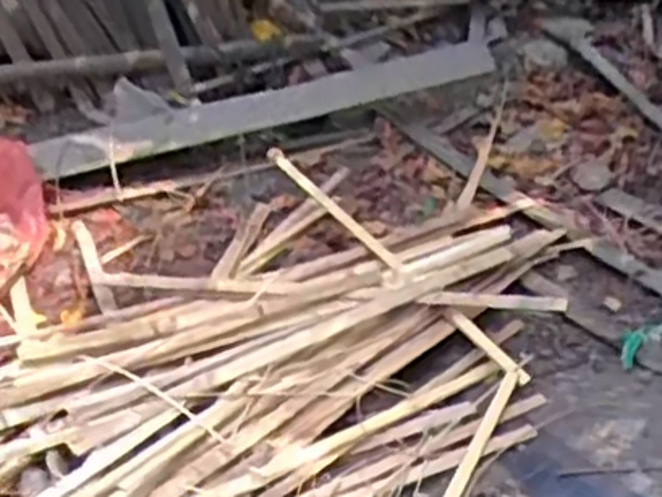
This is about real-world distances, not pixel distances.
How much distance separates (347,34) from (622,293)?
0.816 m

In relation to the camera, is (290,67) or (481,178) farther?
(290,67)

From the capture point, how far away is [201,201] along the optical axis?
1.569 metres

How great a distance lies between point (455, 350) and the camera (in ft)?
3.784

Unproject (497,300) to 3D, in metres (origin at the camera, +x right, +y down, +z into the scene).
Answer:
(0.206, 0.063, 1.150)

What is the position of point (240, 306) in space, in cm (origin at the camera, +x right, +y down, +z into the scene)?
(-11.3, 7.8, 124.3)

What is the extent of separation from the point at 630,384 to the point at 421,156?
621 mm

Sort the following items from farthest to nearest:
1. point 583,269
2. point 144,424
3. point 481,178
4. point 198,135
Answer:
1. point 198,135
2. point 481,178
3. point 583,269
4. point 144,424

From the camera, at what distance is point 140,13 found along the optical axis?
1.665 metres

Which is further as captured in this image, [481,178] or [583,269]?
[481,178]

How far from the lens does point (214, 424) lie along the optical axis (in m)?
1.092

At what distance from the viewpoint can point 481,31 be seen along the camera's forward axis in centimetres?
179.8

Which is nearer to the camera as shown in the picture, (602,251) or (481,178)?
(602,251)

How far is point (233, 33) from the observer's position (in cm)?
171.3

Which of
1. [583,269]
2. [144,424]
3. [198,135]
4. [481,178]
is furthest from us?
[198,135]

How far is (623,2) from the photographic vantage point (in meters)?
1.840

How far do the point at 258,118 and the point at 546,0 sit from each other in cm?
64.4

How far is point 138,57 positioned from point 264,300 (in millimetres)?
615

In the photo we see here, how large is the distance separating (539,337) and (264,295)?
36.5 centimetres

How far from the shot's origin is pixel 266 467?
1052 millimetres

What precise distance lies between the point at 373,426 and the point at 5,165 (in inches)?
29.80

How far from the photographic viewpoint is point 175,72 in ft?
5.513

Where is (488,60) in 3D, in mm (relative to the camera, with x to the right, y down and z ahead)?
(278, -326, 1675)
